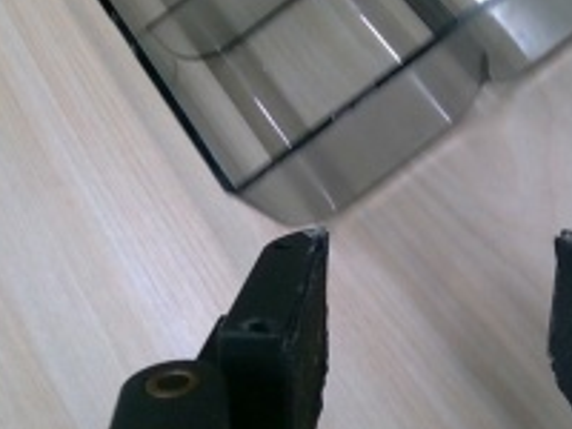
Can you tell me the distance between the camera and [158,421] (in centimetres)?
6.4

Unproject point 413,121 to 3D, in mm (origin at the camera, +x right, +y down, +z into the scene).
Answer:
(30, -22, 143)

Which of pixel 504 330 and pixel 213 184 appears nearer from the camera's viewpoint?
pixel 504 330

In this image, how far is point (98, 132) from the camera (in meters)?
0.193

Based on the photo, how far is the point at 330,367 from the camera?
155 mm

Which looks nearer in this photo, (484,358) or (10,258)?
(484,358)

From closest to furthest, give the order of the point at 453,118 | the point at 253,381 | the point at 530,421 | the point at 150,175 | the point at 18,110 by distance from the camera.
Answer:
the point at 253,381 < the point at 530,421 < the point at 453,118 < the point at 150,175 < the point at 18,110

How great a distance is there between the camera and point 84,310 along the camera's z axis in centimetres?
17.9

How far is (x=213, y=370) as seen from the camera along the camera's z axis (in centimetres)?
7.2

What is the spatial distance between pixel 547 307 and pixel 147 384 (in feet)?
0.347

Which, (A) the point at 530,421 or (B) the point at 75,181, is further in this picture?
(B) the point at 75,181

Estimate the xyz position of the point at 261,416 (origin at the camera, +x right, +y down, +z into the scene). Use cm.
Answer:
(-0.3, 2.3, 7.2)

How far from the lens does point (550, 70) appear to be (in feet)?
0.509

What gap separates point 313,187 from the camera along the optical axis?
142 millimetres

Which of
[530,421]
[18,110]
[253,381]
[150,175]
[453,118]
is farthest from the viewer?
[18,110]

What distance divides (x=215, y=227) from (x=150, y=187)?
0.024 m

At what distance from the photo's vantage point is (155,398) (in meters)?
0.067

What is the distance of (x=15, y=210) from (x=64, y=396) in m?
0.057

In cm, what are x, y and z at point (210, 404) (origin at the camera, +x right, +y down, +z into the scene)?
(-0.8, 2.0, 6.6)

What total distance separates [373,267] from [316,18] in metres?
0.074

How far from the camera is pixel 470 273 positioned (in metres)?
0.149

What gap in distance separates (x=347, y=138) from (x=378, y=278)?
42 millimetres

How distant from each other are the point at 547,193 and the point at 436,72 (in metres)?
0.046
